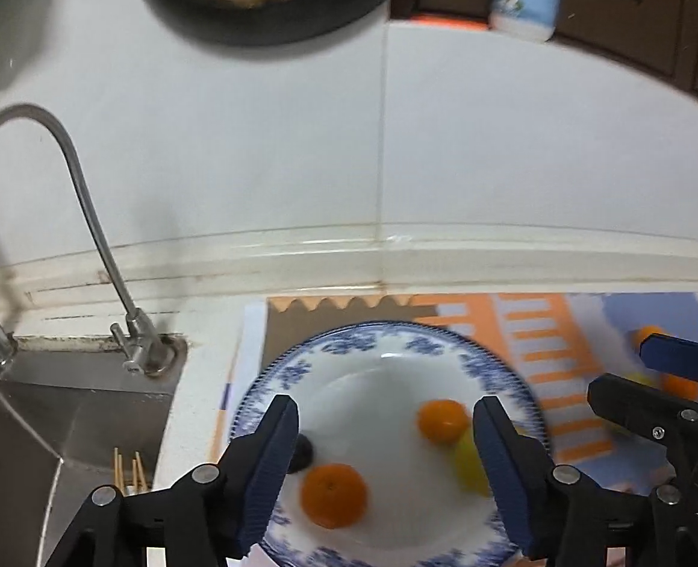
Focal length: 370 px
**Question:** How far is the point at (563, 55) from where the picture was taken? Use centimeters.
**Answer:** 23.3 cm

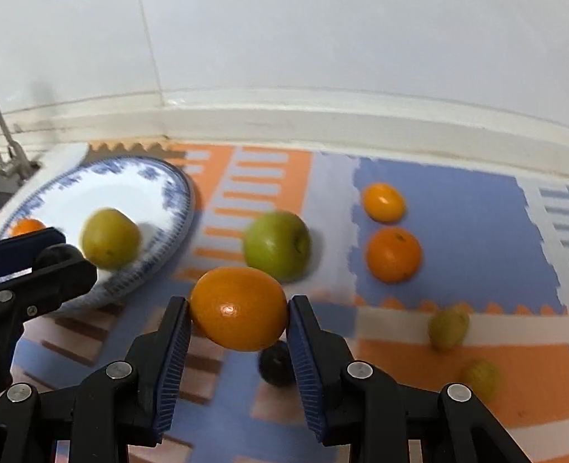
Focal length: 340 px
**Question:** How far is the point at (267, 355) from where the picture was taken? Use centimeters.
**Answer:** 18.2 cm

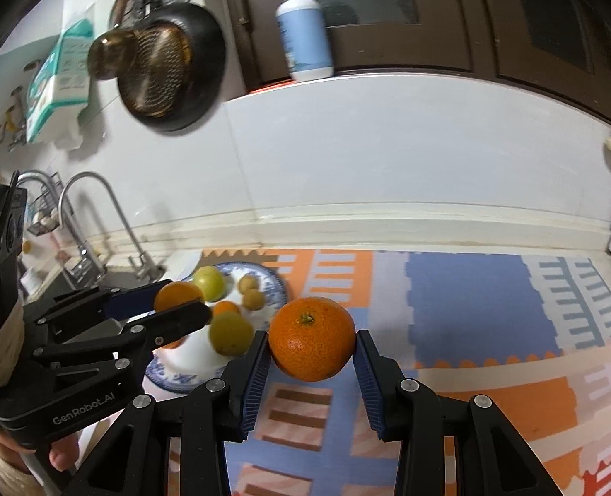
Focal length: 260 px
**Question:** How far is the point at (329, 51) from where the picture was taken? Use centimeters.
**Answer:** 27.2 cm

